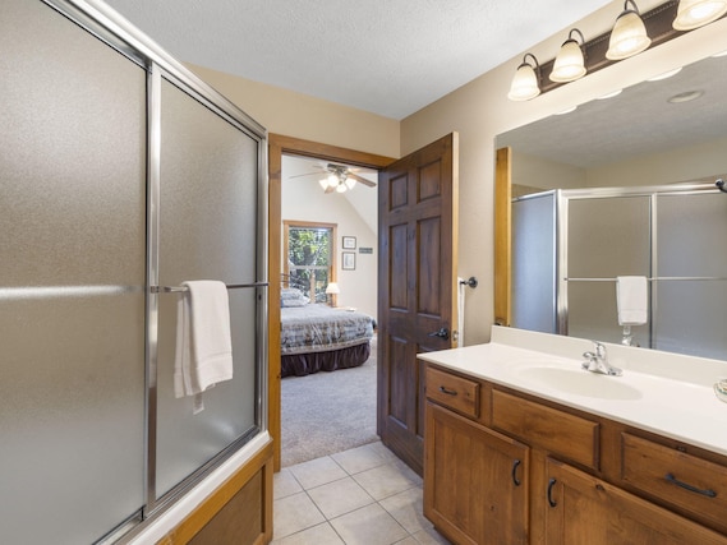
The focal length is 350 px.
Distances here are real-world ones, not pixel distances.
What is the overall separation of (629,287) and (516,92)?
104cm

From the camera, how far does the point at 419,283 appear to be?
228cm

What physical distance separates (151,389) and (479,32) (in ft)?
6.81

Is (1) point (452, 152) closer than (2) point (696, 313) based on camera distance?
No

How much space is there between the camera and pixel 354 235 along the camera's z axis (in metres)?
7.26

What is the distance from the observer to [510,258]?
76.5 inches

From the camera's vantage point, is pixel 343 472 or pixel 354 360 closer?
pixel 343 472

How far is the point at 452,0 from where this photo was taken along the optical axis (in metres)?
1.50

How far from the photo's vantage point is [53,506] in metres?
0.88

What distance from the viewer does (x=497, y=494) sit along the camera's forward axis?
1364 millimetres

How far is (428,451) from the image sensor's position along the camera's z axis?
1.73 m

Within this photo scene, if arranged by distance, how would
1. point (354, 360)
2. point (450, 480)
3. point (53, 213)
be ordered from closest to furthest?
point (53, 213) → point (450, 480) → point (354, 360)

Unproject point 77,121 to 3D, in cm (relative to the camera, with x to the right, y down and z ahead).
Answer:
(-76, -40, 93)

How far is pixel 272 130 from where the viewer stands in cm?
226

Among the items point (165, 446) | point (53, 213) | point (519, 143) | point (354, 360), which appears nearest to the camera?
point (53, 213)

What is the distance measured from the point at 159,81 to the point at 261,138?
673 mm

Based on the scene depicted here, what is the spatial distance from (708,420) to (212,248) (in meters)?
1.74

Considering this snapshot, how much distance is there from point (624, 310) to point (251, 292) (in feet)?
5.64

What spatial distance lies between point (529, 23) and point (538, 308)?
4.52 ft

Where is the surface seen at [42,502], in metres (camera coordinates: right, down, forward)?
(-0.78, 0.56, 0.86)

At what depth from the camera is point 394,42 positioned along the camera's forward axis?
1.79m

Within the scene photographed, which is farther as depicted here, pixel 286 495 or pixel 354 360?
pixel 354 360

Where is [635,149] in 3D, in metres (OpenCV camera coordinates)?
(1.16, -0.52, 1.48)
